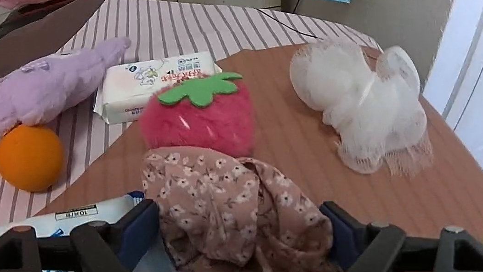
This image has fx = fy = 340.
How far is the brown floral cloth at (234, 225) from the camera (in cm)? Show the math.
Actual size ≈ 6.5 cm
Edges: (160, 222), (331, 229)
Size in pixels = √((331 - 160)² + (229 - 222)²) = 171 px
Distance from the camera = focal length · actual size / size in pixels = 340 · 6.5 / 171 = 12.9 cm
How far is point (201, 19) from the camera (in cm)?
33.9
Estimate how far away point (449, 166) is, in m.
0.196
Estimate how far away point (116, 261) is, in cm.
7.7
